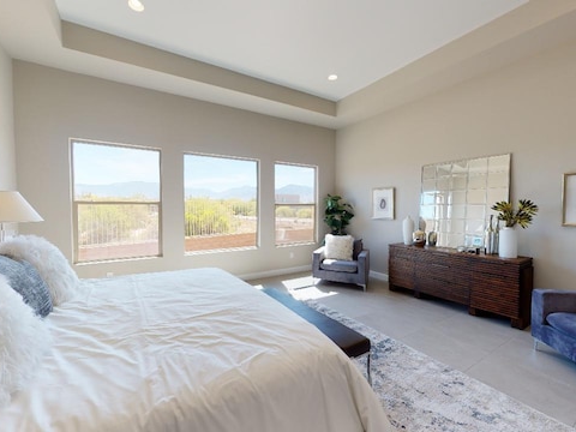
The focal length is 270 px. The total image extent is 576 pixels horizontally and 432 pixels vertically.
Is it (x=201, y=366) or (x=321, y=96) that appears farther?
(x=321, y=96)

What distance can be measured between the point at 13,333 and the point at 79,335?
376 mm

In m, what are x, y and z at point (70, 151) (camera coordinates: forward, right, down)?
(3.18, -2.78, -0.81)

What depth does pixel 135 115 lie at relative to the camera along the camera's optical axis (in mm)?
3546

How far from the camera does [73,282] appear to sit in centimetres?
173

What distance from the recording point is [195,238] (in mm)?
4201

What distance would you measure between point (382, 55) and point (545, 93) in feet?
6.00

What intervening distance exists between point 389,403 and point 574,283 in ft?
9.07

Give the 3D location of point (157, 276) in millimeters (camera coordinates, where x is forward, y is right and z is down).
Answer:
(2245, -1151, 529)

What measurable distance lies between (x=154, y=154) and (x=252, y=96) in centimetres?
169

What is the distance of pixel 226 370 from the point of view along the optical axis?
1016 millimetres

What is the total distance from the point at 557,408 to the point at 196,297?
2.49m

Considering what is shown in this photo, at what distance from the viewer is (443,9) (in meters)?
2.67

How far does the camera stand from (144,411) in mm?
805

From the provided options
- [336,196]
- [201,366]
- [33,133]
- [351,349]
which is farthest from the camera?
[336,196]

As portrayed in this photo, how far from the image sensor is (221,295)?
5.89 ft

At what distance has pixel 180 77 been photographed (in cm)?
330

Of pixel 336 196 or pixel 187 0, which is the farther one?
pixel 336 196

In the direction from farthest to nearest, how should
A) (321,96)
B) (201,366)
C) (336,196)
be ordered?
(336,196)
(321,96)
(201,366)

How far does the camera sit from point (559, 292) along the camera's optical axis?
2544 mm

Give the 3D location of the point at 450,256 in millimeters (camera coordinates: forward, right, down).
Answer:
(3612, 2065, 520)

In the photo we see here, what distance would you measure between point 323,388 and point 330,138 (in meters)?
5.15

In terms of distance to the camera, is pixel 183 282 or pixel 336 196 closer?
pixel 183 282
